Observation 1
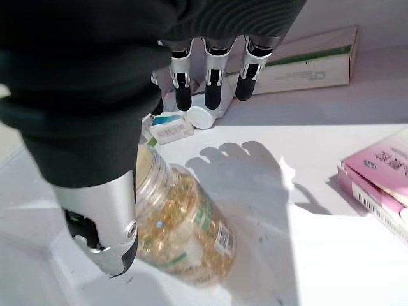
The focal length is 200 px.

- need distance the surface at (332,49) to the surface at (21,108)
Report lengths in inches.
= 10.9
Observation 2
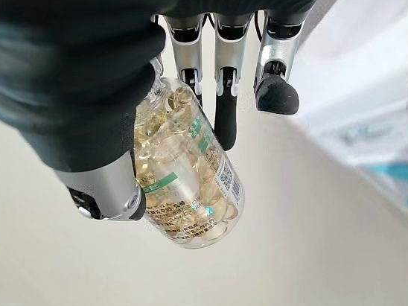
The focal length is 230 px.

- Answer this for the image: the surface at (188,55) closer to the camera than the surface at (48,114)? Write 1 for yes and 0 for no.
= 0
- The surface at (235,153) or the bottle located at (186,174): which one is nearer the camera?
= bottle located at (186,174)
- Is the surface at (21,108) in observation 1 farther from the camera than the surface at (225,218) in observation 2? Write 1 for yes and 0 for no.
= 0
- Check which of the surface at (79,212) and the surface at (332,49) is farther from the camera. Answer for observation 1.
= surface at (332,49)
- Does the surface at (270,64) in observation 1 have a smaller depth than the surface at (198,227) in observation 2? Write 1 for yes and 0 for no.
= 0
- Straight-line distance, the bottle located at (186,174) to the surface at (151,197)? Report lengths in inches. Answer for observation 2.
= 0.7
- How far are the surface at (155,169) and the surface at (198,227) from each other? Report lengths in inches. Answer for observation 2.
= 1.6
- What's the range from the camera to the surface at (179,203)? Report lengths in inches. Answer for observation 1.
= 4.1
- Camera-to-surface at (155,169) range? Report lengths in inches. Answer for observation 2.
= 3.8
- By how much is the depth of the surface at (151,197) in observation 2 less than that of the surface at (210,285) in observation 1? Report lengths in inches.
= 1.2
